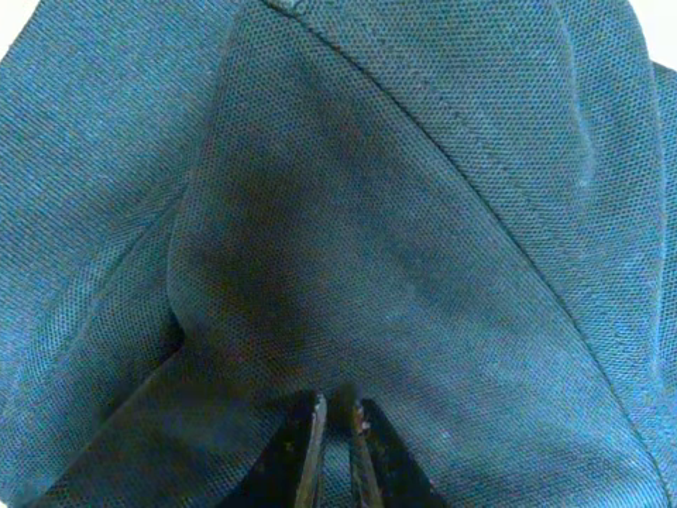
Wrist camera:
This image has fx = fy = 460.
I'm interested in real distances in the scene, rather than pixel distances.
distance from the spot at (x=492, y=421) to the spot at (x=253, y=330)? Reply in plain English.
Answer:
Taking depth into account, the spot at (x=492, y=421) and the spot at (x=253, y=330) are 6.2 centimetres apart.
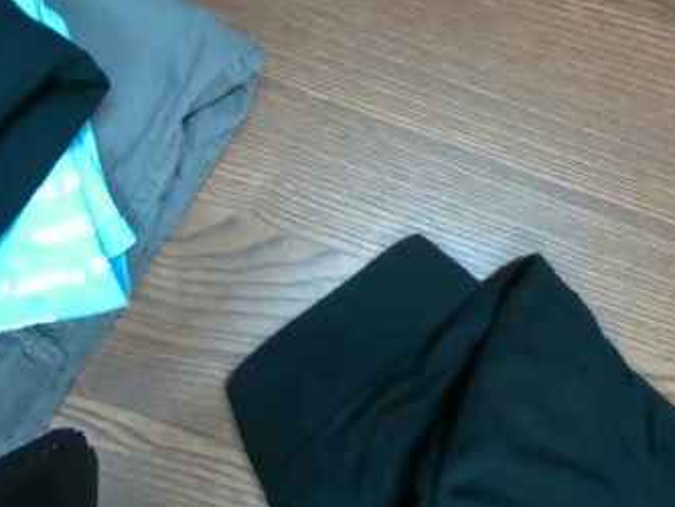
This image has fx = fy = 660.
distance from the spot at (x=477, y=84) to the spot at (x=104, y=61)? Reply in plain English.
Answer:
Taking depth into account, the spot at (x=477, y=84) and the spot at (x=104, y=61) are 23.1 centimetres apart.
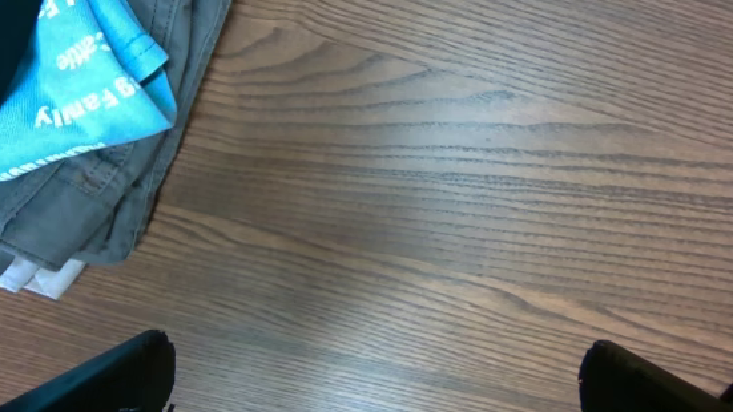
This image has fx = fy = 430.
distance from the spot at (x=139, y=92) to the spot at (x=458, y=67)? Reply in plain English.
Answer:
Taking depth into account, the spot at (x=139, y=92) and the spot at (x=458, y=67) are 17.6 centimetres apart.
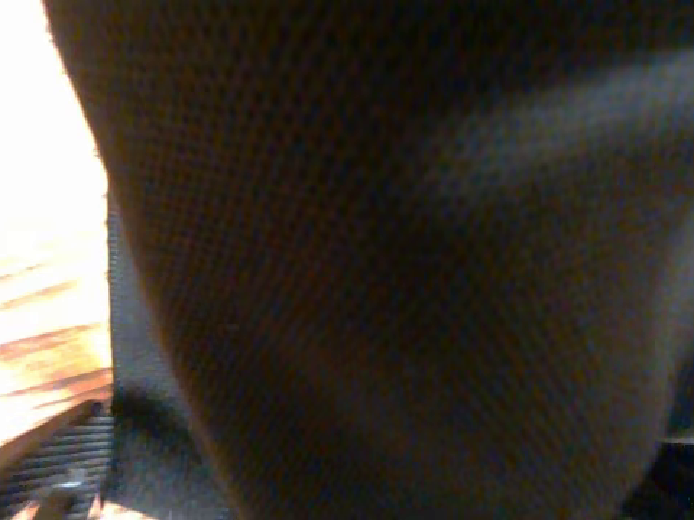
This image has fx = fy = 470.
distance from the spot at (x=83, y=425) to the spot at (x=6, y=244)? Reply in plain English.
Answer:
Taking depth into account, the spot at (x=83, y=425) and the spot at (x=6, y=244) are 3.5 centimetres apart.
